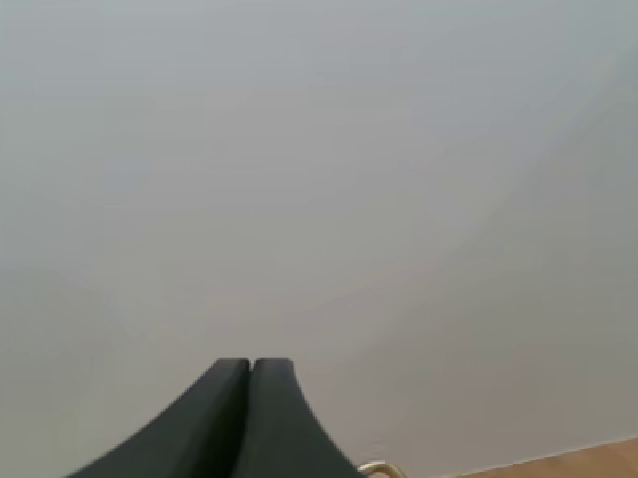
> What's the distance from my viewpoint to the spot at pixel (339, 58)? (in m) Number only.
0.45
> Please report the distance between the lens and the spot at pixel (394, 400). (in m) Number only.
0.51
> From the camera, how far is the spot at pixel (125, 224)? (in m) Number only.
0.47
